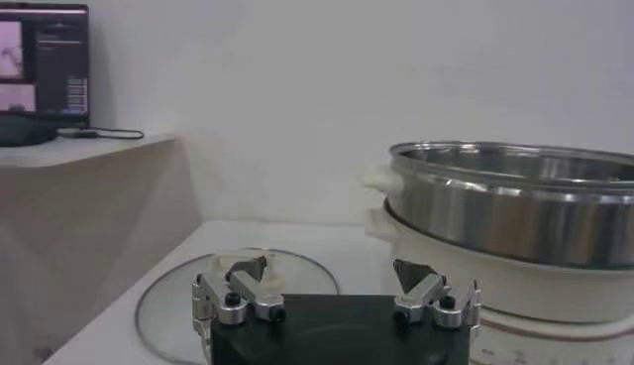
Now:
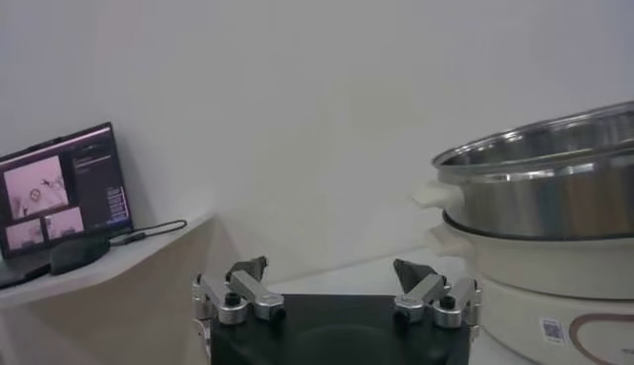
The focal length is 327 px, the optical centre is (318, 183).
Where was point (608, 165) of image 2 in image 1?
[531, 195]
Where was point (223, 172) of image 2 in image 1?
[196, 96]
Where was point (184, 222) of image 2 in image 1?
[141, 134]
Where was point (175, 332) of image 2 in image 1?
[110, 239]
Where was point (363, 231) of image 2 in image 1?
[316, 195]
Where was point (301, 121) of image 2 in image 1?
[289, 70]
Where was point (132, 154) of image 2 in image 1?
[105, 48]
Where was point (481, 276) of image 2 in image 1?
hidden
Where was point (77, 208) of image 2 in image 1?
[32, 86]
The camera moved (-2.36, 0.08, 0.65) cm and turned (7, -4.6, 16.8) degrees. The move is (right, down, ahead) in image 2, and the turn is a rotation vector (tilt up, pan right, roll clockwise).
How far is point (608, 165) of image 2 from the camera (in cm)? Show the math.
Same point in image 1: (531, 195)
Lens distortion: small
With the camera's turn undone = (531, 195) rotated by (-7, 4.6, -16.8) degrees = (570, 167)
Parallax in x = 570 - 608 = -38 px
Pixels from centre = 570 - 318 = 252 px
Depth = (focal length × move right - pixels from centre × move ahead) / parallax = (327 × (-2.36) - 252 × 0.65) / (-38) = (-771.72 - 163.8) / (-38) = -935.52 / (-38) = 24.6 cm
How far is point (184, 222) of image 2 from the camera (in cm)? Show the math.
Same point in image 1: (141, 134)
Lens distortion: small
With the camera's turn undone = (141, 134) rotated by (-7, 4.6, -16.8) degrees = (173, 222)
Parallax in x = 173 - 184 = -11 px
Pixels from centre = 173 - 318 = -145 px
Depth = (focal length × move right - pixels from centre × move ahead) / parallax = (327 × (-2.36) - (-145) × 0.65) / (-11) = (-771.72 - (-94.25)) / (-11) = -677.47 / (-11) = 61.6 cm
